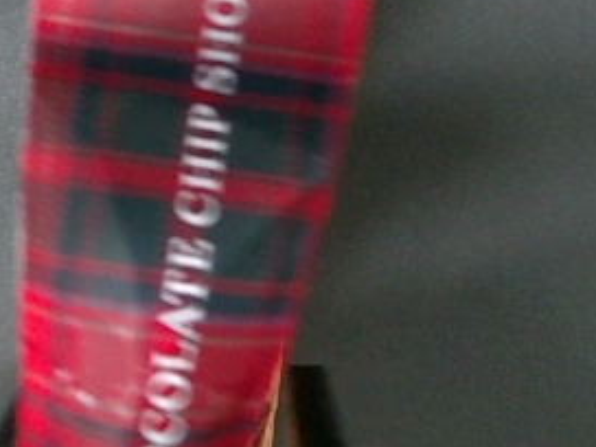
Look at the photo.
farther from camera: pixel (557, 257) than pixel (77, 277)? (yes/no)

yes

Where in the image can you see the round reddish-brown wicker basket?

The camera can't see the round reddish-brown wicker basket from here.

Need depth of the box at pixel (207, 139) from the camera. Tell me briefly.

The box at pixel (207, 139) has a depth from the camera of 87 mm.

